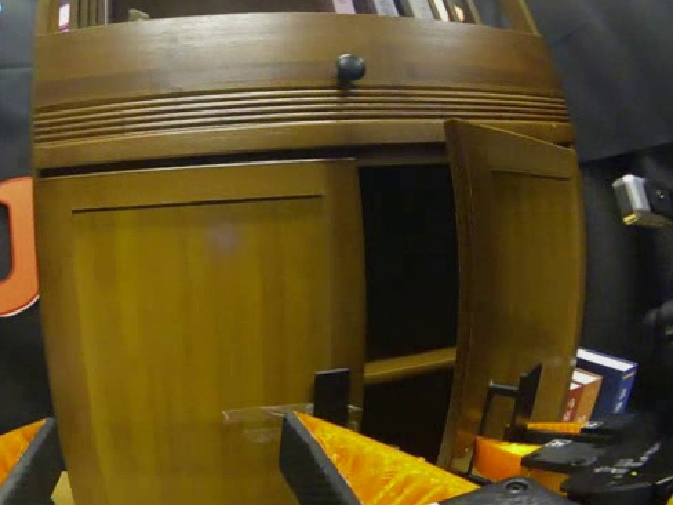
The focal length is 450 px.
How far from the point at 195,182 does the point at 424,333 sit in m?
0.268

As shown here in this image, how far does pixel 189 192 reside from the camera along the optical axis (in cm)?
30.5

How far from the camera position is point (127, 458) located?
0.318 metres

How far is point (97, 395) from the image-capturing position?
0.301 meters

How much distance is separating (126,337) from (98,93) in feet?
0.724

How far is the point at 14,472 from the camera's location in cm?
8.0

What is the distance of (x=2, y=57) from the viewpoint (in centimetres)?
59.4

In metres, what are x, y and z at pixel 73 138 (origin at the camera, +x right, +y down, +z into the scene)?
(-0.192, -0.098, 0.276)

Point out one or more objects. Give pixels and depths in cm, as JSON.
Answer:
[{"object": "dark flat handle", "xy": [331, 395], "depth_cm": 36.4}, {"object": "drawer knob", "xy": [350, 68], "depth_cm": 34.0}, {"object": "wooden shoe cabinet", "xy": [301, 101], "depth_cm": 33.4}]

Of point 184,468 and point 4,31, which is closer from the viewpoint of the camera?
point 184,468

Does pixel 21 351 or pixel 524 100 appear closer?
pixel 524 100

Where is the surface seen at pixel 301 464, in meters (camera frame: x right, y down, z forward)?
(-0.006, 0.077, 0.128)

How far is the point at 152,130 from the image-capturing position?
0.297 meters

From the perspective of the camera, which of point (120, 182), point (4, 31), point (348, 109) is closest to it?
point (120, 182)

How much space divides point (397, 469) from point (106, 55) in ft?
1.184

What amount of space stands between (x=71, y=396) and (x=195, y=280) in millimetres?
154

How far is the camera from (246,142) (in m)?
0.319

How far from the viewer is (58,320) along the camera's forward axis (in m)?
0.282
